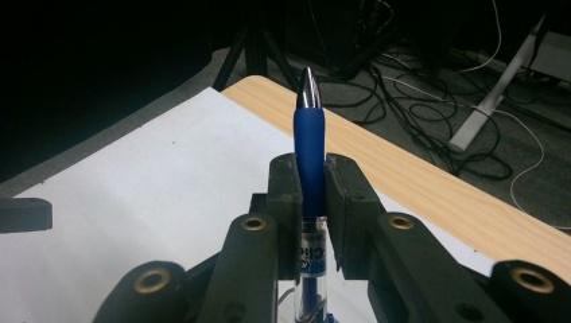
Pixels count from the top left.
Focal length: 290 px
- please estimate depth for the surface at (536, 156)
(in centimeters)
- about 119.6 centimeters
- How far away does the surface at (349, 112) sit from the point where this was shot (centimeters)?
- about 137.6 centimeters
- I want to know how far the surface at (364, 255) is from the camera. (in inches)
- about 2.9 inches
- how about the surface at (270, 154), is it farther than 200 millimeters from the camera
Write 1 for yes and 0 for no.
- 1
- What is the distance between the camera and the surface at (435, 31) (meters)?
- about 1.313 meters
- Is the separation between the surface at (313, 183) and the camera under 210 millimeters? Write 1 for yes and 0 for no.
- 1
